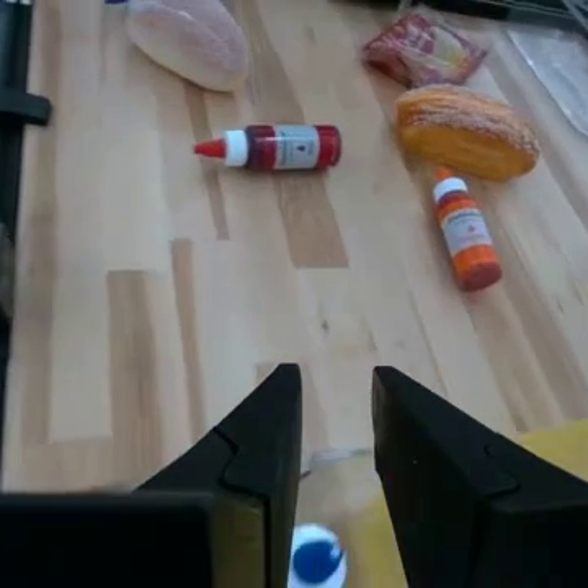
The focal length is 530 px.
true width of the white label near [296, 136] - 3.5 centimeters
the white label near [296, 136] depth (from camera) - 42.1 centimeters
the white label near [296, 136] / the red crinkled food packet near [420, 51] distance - 25.5 centimeters
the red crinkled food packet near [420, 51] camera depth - 58.0 centimeters
